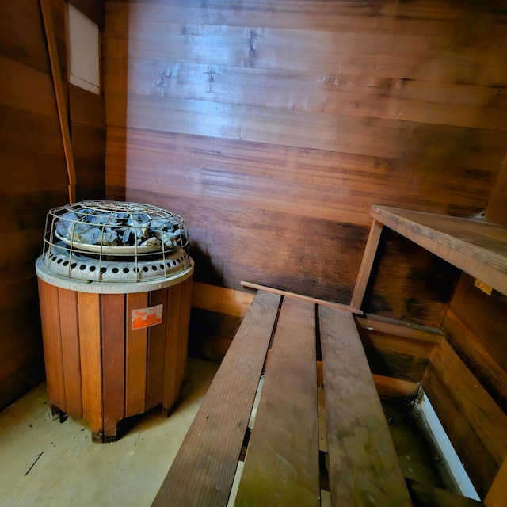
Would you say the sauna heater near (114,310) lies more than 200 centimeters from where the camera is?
no
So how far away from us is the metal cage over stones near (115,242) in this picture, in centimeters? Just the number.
85.9
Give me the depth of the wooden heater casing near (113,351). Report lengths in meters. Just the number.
0.887
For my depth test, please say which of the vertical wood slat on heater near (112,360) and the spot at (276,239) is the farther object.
spot at (276,239)
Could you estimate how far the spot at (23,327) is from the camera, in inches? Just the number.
41.6
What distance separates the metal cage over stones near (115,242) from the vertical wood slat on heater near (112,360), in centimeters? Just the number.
34.2
